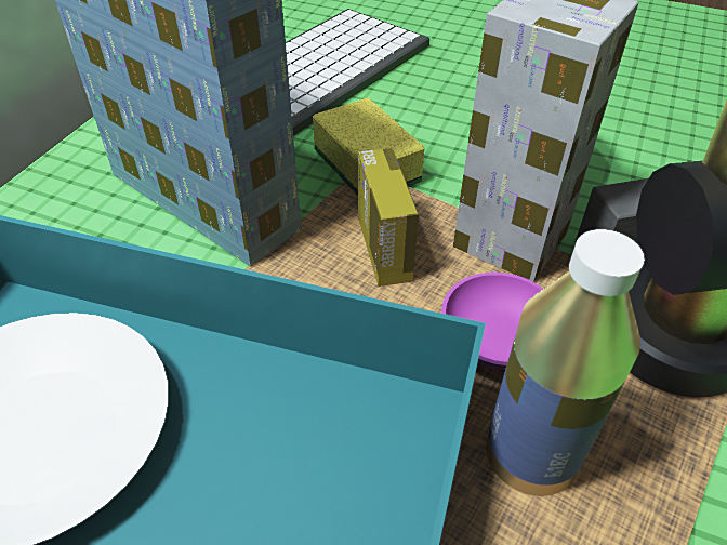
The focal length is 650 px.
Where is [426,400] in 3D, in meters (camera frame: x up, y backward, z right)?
(-0.088, -0.446, 0.043)

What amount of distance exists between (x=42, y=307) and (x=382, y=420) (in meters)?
0.276

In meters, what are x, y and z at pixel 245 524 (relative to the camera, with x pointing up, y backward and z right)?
(-0.149, -0.385, -0.070)

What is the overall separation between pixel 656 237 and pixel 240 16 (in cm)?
29.7

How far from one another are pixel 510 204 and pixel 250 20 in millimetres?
226

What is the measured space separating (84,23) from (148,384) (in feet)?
0.902

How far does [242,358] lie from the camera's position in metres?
0.470

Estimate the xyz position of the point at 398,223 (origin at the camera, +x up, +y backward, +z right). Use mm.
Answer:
(36, -477, 26)

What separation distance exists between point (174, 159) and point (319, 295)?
7.37 inches

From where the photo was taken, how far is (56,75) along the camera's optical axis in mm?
731

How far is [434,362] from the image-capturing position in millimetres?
436

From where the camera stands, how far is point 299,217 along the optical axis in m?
0.558

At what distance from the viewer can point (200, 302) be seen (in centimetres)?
46.5

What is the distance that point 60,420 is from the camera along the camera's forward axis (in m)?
0.429

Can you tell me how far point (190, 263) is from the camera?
43.6 centimetres

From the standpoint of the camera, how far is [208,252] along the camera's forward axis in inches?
21.80

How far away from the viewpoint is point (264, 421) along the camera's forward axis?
434mm
